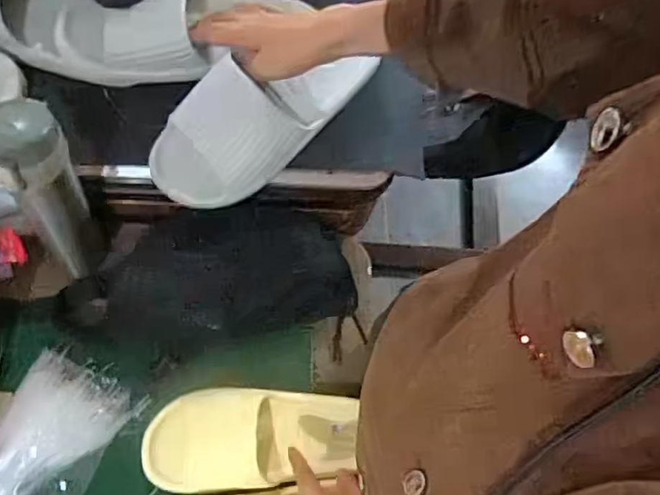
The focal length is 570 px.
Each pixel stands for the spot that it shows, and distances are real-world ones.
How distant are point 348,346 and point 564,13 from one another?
363mm

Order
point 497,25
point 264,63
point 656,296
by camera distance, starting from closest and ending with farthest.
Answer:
point 656,296 → point 497,25 → point 264,63

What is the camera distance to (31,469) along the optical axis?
0.50 metres

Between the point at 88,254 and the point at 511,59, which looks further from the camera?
the point at 88,254

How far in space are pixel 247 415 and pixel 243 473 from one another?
5.9 cm

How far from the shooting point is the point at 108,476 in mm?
540

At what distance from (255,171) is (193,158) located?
0.06 meters

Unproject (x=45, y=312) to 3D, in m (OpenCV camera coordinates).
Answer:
(-0.329, 0.074, 0.608)

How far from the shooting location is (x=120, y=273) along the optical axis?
0.63m

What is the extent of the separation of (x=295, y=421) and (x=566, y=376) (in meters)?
0.37

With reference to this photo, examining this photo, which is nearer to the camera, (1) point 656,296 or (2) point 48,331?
(1) point 656,296

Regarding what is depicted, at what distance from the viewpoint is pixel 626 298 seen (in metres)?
0.24

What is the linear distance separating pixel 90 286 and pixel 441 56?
1.397 ft

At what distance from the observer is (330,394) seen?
614mm

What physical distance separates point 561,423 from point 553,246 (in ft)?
0.26

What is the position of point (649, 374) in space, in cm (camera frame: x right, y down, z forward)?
(11.4, 4.9, 22.8)

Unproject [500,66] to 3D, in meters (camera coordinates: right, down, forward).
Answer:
(0.117, -0.126, 0.472)

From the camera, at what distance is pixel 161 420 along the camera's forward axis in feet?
1.81

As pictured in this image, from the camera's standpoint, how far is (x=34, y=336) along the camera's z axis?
1.976 ft

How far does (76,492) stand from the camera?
52.4 cm

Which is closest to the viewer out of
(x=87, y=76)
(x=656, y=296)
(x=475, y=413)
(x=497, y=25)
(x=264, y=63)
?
(x=656, y=296)

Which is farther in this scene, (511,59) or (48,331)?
(48,331)

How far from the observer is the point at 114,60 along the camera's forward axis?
57.2 cm
